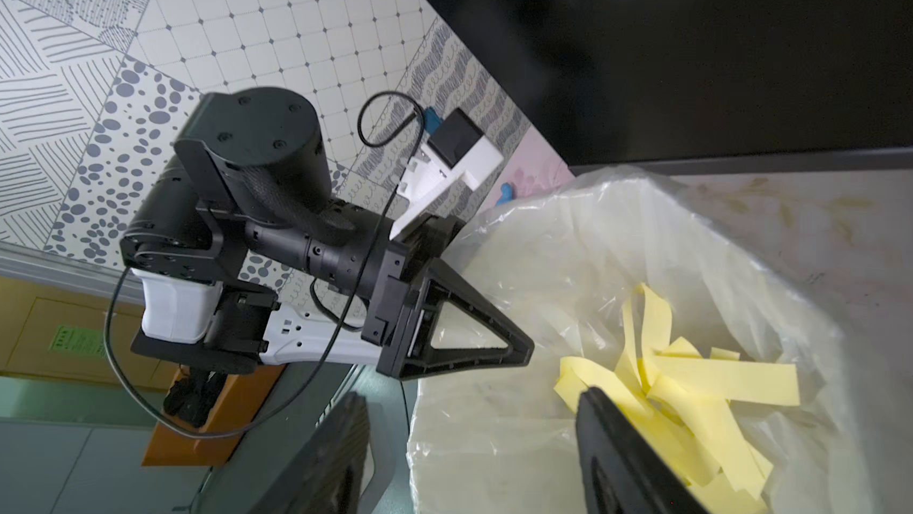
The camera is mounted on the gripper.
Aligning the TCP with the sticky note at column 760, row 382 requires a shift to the right.
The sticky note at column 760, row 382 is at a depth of 18.7 centimetres.
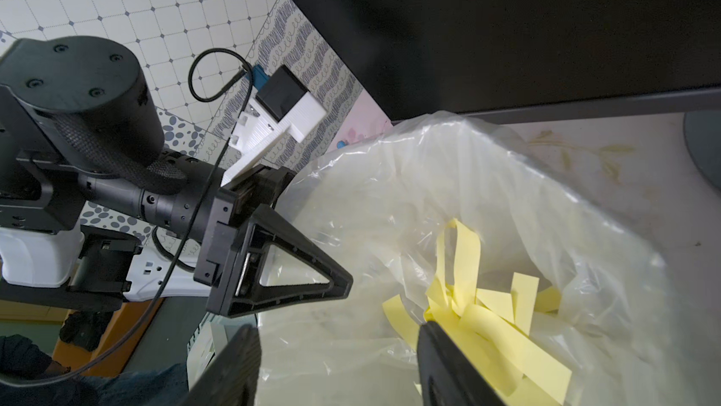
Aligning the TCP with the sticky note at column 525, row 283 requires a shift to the right.
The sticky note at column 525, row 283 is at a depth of 19.6 centimetres.
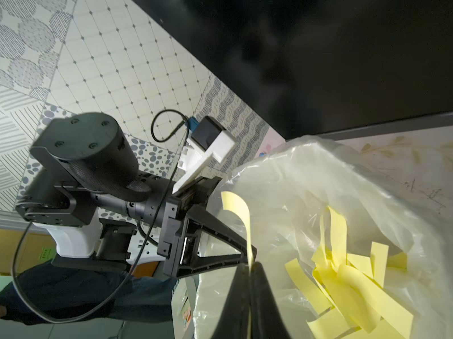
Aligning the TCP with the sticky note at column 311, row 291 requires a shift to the right.
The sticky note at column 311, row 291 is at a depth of 22.1 centimetres.
